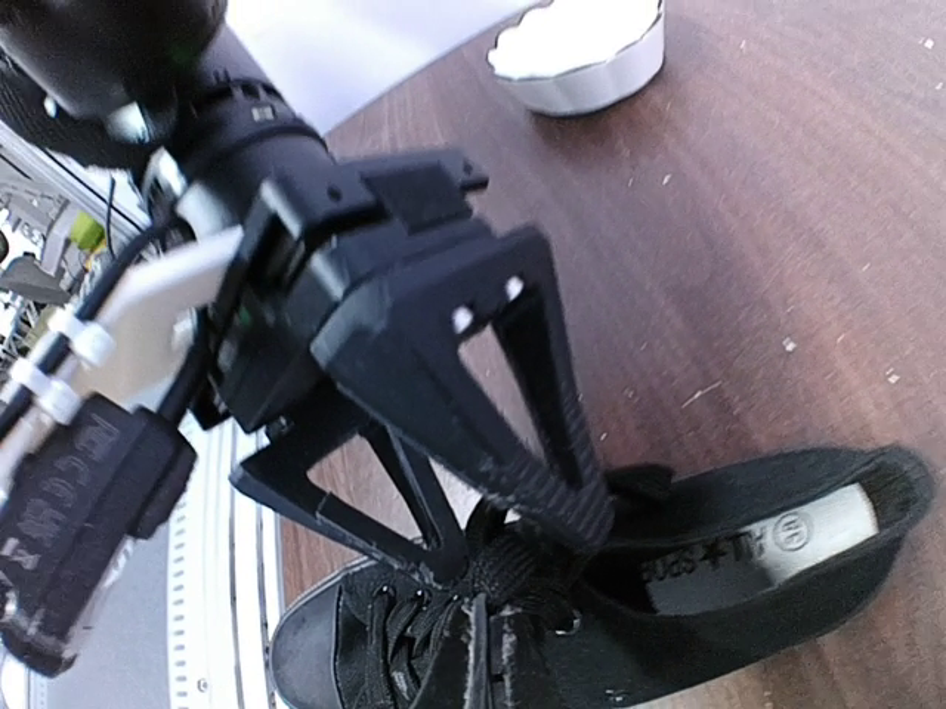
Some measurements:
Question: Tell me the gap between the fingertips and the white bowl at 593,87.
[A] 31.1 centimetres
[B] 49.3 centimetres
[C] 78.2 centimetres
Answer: [A] 31.1 centimetres

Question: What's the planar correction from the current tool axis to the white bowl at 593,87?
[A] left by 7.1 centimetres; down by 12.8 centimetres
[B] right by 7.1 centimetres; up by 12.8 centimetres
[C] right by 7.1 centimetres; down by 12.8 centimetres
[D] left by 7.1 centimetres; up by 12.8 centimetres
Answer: [B] right by 7.1 centimetres; up by 12.8 centimetres

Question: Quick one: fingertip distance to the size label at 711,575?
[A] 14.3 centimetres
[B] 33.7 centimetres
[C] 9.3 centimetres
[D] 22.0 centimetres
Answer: [C] 9.3 centimetres

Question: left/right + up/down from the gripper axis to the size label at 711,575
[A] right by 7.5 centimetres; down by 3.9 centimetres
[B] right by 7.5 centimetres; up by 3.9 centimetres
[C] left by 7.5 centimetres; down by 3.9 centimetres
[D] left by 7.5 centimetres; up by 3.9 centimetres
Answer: [A] right by 7.5 centimetres; down by 3.9 centimetres

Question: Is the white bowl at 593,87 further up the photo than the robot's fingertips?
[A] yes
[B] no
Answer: [A] yes

